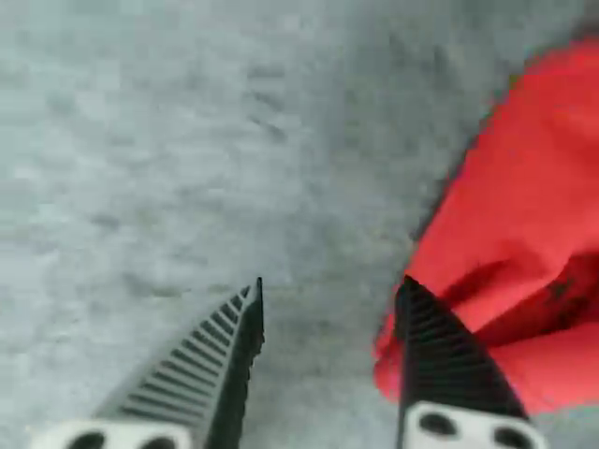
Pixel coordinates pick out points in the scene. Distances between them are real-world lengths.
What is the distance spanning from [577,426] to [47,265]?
0.900ft

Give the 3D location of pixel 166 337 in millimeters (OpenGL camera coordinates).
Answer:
(-60, -55, -206)

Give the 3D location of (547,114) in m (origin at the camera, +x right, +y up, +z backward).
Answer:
(0.091, 0.038, -0.152)

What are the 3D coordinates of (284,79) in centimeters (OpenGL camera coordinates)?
(-0.2, 4.9, -14.6)

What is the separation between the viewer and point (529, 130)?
0.16 m

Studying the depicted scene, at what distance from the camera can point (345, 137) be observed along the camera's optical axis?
158 mm

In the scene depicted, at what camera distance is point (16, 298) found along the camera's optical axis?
0.632 ft

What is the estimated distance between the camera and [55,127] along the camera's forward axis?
0.16 metres

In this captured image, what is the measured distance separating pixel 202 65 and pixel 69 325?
0.456ft

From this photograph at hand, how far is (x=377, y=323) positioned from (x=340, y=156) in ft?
0.27

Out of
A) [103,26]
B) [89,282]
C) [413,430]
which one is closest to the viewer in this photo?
[413,430]

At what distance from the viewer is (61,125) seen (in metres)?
0.16

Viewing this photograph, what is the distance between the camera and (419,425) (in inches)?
2.87

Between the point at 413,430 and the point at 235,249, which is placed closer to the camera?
the point at 413,430

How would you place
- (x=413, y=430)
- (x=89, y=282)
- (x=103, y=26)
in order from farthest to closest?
1. (x=89, y=282)
2. (x=103, y=26)
3. (x=413, y=430)

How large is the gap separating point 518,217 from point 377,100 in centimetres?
7.3

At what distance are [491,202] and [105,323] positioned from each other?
0.18 metres

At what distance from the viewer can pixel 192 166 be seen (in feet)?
0.54

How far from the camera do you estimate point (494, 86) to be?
5.85 inches

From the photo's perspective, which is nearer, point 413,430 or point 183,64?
point 413,430

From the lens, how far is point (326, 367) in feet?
0.70

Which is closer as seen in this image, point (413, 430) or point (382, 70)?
point (413, 430)

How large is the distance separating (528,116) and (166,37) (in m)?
0.13
